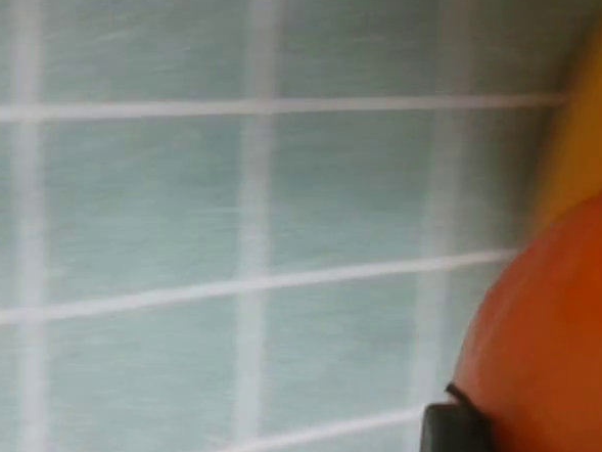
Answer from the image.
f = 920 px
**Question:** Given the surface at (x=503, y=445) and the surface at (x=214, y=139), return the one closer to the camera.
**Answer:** The surface at (x=503, y=445) sits closer.

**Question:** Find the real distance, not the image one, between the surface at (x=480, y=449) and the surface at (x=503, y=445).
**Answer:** Estimated: 0.6 cm.

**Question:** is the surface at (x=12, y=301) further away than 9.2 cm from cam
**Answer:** Yep

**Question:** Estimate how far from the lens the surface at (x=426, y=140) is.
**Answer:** The camera is 22.0 cm from the surface at (x=426, y=140).

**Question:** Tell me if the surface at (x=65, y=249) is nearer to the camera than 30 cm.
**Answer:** Yep

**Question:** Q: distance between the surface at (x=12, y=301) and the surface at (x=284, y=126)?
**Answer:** Roughly 6.8 cm.

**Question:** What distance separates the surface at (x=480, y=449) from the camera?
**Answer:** Around 9.9 cm.

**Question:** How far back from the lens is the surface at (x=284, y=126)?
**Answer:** 20.4 cm from the camera.

